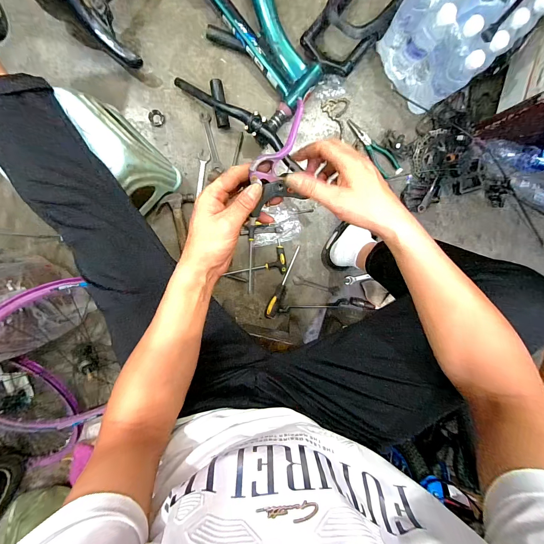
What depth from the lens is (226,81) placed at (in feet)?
2.515

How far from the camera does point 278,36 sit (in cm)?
71.6

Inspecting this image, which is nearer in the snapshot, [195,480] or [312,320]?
[195,480]

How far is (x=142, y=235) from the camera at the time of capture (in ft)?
1.775

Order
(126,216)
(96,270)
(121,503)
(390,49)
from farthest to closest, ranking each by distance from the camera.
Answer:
(390,49)
(126,216)
(96,270)
(121,503)

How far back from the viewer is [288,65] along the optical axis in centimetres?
73.2

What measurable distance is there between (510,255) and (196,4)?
3.786 ft

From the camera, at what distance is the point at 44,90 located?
1.738 feet

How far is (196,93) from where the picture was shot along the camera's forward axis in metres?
0.723

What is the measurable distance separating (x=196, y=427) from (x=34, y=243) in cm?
75.3

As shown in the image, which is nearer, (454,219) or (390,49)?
(390,49)

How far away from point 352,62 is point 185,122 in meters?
0.457

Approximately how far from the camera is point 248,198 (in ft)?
1.105

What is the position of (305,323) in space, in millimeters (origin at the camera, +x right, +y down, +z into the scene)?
(104, 158, 868)

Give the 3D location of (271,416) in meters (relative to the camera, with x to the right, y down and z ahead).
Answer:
(0.000, 0.189, 0.370)

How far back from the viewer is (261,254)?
822 mm

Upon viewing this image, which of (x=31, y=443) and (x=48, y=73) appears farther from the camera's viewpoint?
(x=31, y=443)

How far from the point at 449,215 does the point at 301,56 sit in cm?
62.1

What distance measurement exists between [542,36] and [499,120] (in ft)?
0.720

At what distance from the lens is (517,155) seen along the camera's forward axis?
0.797 metres

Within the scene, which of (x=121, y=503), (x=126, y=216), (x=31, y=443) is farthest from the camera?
(x=31, y=443)

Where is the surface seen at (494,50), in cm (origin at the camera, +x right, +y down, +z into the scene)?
(46.6, -46.3, 59.2)

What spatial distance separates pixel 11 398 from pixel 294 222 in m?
0.938
